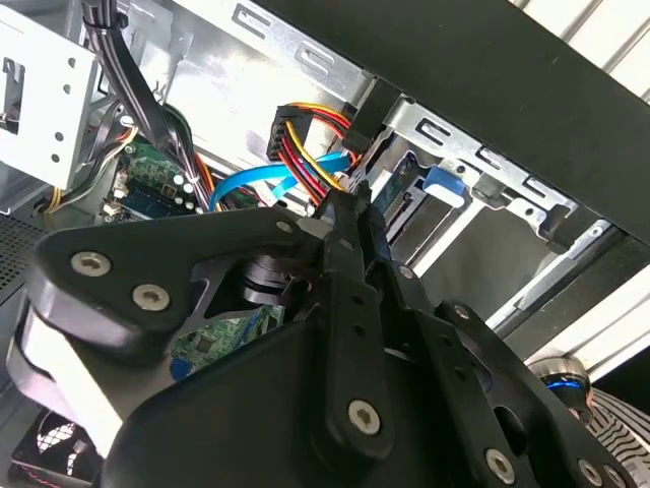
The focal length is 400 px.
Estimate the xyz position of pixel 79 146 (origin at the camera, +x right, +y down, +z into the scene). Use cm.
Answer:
(-9.8, -3.8, 16.1)

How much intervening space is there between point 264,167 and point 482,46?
11.3 centimetres

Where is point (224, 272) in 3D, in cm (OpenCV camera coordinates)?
(-2.3, 0.7, 9.7)

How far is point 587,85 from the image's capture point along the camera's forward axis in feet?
0.404

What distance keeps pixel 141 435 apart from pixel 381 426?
0.035 meters

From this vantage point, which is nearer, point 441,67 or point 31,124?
point 441,67

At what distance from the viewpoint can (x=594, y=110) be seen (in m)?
0.127

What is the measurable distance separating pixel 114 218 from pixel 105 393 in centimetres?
32.5

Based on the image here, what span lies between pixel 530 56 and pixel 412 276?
0.245ft

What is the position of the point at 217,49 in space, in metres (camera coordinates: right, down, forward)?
(-0.075, -0.137, 0.284)

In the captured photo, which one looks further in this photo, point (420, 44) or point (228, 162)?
point (228, 162)

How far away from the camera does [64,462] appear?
1.043 feet

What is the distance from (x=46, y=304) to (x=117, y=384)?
1.8cm

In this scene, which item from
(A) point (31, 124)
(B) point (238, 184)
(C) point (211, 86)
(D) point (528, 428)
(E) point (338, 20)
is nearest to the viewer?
(D) point (528, 428)

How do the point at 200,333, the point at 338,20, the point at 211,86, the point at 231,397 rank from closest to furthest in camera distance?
1. the point at 231,397
2. the point at 338,20
3. the point at 211,86
4. the point at 200,333

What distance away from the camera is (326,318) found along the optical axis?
8.2 centimetres

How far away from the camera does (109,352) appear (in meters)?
0.066

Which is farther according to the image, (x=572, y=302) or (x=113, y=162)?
(x=113, y=162)

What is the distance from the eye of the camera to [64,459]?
0.320 metres

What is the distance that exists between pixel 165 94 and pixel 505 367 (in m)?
0.233

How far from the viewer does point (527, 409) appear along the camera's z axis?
0.095m

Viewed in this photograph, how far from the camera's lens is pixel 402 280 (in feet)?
0.399

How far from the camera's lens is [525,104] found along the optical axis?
0.416 ft
